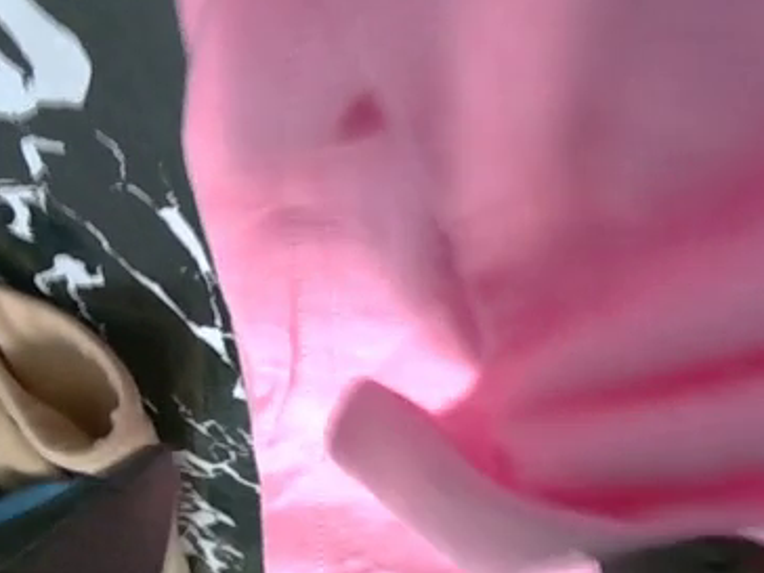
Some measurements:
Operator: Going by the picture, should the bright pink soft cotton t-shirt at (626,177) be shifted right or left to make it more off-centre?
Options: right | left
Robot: right
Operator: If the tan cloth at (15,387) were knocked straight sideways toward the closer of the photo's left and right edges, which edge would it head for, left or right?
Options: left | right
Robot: left
